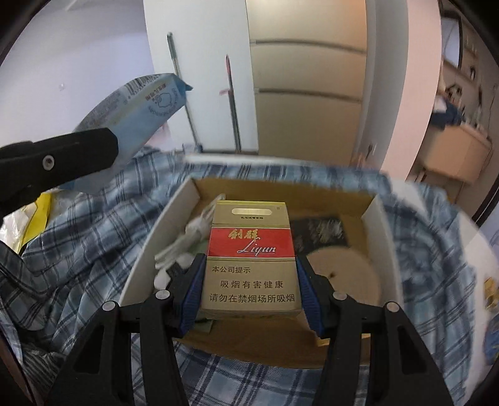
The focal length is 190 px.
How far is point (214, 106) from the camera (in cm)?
137.5
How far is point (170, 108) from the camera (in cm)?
8.6
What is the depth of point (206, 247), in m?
0.197
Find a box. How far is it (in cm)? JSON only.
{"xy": [250, 275], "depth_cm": 10.5}
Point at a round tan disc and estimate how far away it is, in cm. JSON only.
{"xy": [349, 271], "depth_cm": 14.3}
